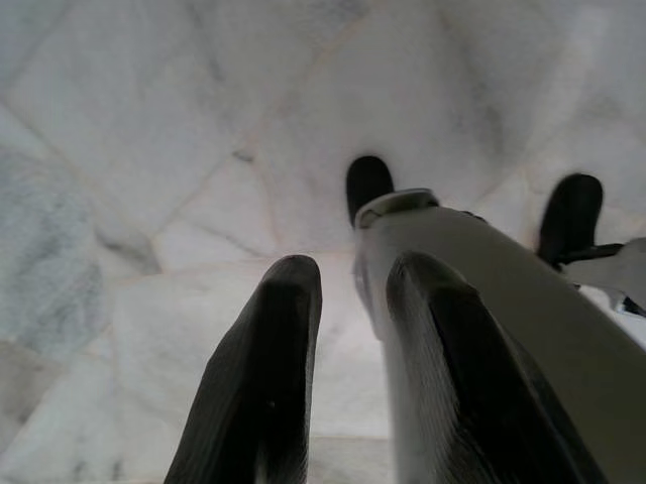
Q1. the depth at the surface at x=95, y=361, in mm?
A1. 729

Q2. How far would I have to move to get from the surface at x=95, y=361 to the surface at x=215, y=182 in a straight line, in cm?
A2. 39.7

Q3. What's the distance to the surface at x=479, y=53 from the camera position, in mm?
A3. 597

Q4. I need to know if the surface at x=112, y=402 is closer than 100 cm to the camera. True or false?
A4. True

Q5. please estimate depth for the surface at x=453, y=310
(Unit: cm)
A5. 7.0

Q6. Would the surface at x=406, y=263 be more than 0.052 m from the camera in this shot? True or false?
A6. True

